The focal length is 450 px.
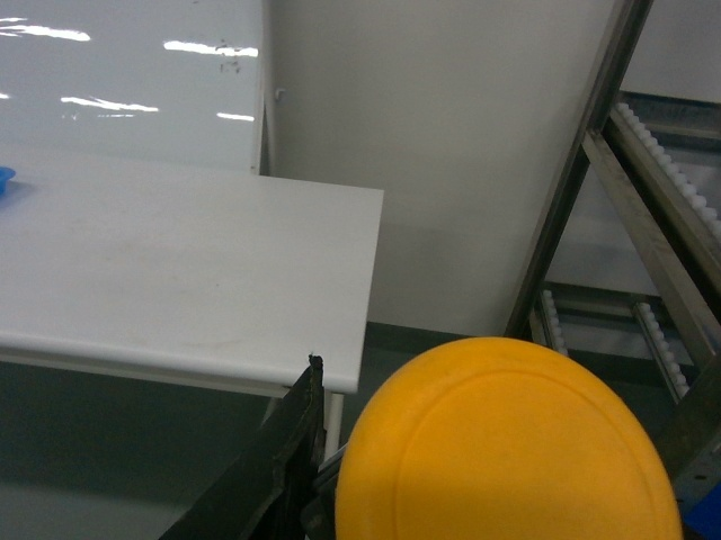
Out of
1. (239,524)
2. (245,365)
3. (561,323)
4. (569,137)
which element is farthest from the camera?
(561,323)

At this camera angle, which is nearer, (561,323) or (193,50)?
(193,50)

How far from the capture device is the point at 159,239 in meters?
0.652

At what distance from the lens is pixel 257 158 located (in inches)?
34.89

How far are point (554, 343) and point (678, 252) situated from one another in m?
0.584

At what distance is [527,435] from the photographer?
65 millimetres

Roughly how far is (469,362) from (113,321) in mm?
532

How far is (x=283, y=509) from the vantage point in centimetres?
6.7

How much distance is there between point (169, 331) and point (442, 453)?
1.629 feet

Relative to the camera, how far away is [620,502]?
0.063 m

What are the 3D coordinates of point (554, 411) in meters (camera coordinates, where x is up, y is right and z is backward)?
(-0.019, 0.027, -0.066)

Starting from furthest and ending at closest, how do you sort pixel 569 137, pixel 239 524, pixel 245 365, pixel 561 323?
1. pixel 561 323
2. pixel 569 137
3. pixel 245 365
4. pixel 239 524

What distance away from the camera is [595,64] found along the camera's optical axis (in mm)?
900

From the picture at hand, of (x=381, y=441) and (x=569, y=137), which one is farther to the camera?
(x=569, y=137)

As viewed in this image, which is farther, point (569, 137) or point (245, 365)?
point (569, 137)

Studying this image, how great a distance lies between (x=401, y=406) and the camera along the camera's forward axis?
0.068 meters

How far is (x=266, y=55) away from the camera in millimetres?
828

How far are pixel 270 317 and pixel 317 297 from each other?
0.227ft

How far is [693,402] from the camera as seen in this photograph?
0.514m

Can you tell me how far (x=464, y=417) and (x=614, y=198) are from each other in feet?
2.803

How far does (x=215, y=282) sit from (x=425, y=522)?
1.834ft

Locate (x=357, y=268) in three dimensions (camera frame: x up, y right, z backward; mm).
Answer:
(19, -14, -645)

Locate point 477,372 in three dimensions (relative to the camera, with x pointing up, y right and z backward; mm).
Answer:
(-14, 16, -68)
